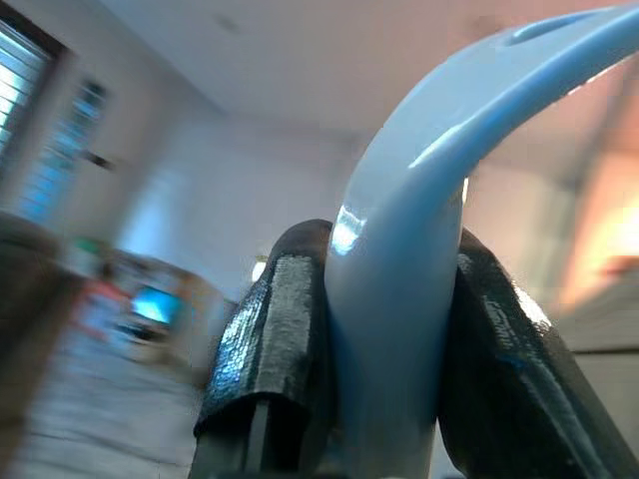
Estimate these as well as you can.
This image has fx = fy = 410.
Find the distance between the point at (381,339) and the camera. 6.3 cm.
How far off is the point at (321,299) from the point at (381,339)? 1.1 cm.
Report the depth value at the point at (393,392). 6.7 cm.
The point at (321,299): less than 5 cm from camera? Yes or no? No.
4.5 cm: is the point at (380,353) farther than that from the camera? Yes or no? Yes.
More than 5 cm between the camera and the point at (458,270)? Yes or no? Yes.
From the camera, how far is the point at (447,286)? 6.2 cm.
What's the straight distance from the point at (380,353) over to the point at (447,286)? 1.5 cm.
